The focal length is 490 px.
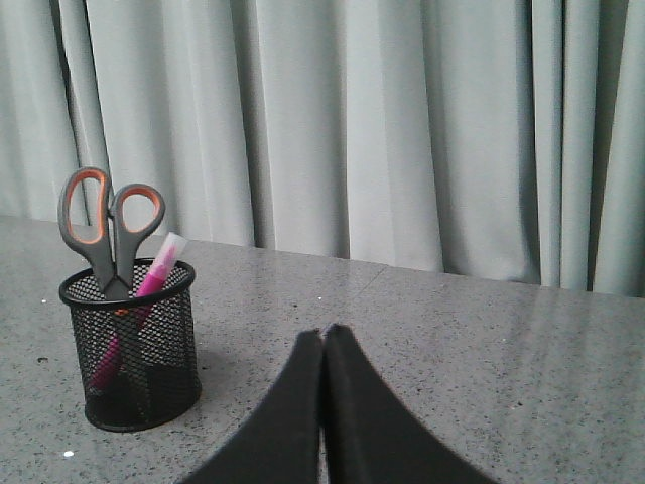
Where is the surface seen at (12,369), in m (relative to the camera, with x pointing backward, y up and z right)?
(-0.413, -0.114, -0.260)

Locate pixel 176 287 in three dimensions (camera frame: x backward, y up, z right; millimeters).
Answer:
(-332, -38, -100)

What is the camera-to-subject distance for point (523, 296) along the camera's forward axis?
561 mm

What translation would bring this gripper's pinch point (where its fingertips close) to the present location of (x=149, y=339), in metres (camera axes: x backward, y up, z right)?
(-0.209, -0.039, -0.117)

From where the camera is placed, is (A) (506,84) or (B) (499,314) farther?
(A) (506,84)

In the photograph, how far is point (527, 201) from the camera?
0.615m

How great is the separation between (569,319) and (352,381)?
487 millimetres

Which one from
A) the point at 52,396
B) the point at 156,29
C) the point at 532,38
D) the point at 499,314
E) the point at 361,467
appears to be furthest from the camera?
the point at 156,29

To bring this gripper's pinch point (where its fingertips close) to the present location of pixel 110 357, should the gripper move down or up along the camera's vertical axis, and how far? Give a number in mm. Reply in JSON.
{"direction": "down", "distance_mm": 50}

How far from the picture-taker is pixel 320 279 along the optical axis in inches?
24.23

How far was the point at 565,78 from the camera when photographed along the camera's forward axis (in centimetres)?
55.1

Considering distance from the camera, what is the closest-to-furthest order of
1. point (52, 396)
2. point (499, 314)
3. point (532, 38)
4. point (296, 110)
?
point (52, 396) < point (499, 314) < point (532, 38) < point (296, 110)

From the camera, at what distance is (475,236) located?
655mm

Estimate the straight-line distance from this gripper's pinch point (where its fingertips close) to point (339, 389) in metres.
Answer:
0.033

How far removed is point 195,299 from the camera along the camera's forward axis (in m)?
0.553

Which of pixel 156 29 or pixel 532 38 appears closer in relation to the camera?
pixel 532 38

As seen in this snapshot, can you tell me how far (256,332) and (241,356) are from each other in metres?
0.045

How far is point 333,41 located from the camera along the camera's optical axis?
0.653 m

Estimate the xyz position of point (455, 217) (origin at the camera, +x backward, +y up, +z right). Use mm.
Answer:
(-657, 19, 171)

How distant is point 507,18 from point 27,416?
0.595m

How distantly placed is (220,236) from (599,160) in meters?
0.526

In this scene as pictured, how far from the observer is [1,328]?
1.596 feet

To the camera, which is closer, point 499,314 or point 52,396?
point 52,396

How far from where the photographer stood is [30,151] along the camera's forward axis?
0.909 meters

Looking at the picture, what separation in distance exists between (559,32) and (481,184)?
188 millimetres

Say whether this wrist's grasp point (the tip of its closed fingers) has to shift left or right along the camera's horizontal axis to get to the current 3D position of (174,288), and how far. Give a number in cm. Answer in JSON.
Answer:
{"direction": "left", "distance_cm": 10.2}

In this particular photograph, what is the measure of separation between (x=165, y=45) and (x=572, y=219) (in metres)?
0.633
